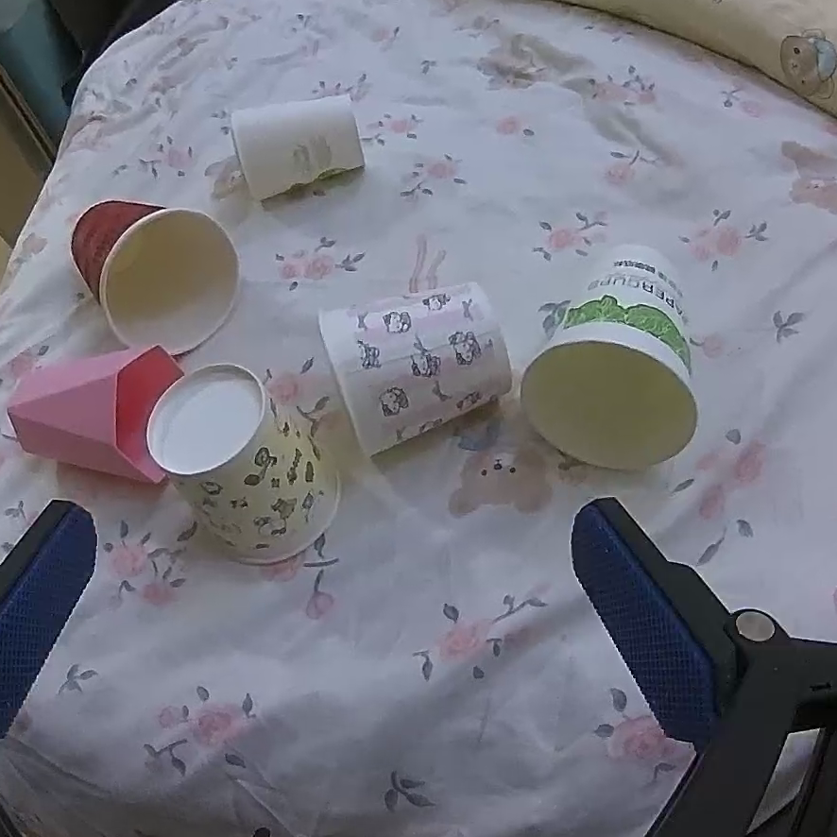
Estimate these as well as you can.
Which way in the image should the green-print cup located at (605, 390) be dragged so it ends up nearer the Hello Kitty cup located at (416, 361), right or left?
left

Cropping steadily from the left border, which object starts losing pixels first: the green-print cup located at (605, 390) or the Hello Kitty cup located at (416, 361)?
the Hello Kitty cup

